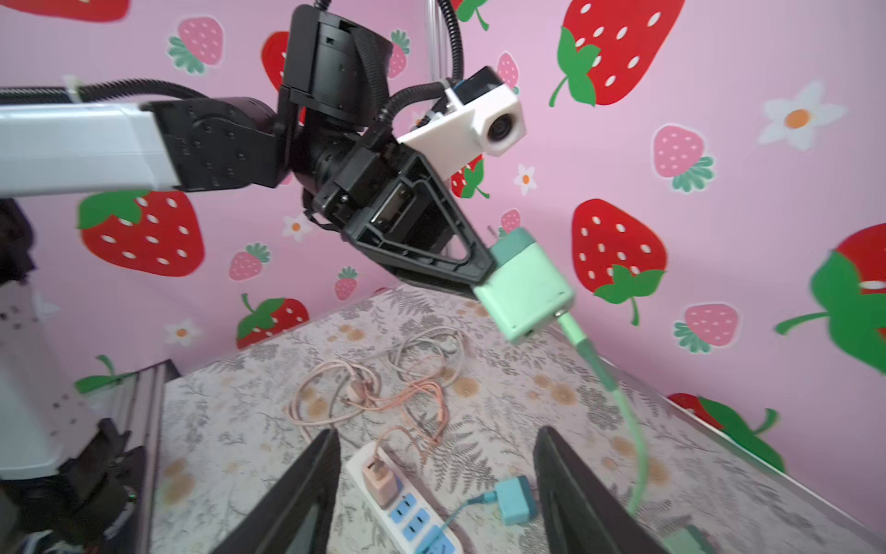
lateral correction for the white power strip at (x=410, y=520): left 3 cm
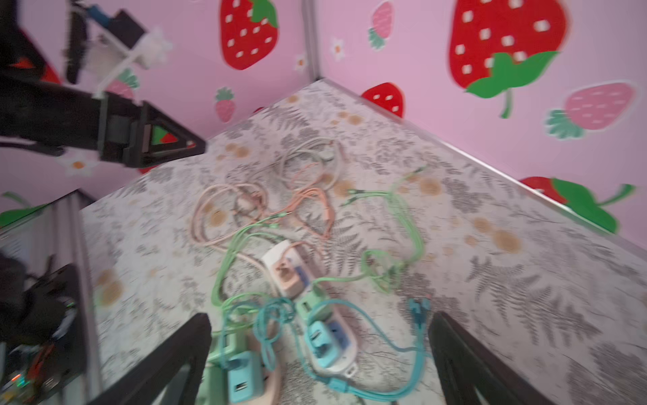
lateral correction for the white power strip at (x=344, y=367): right 3 cm
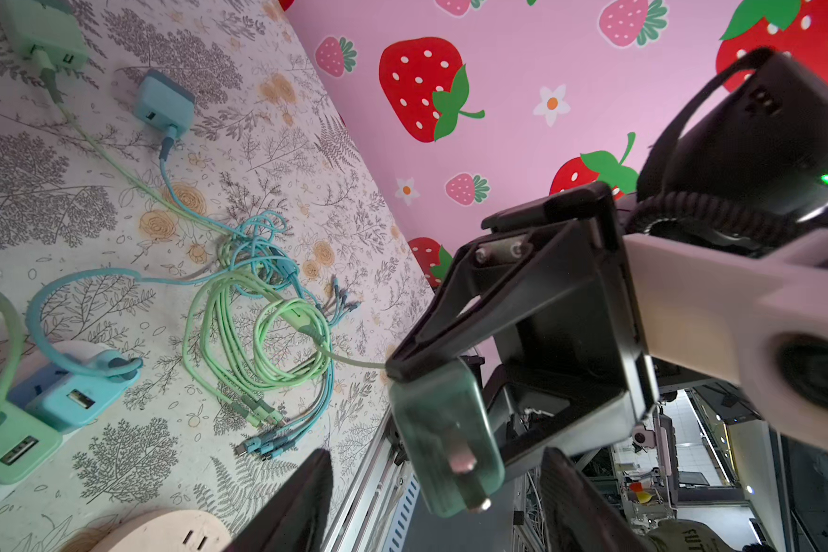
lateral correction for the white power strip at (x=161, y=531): left 20 cm
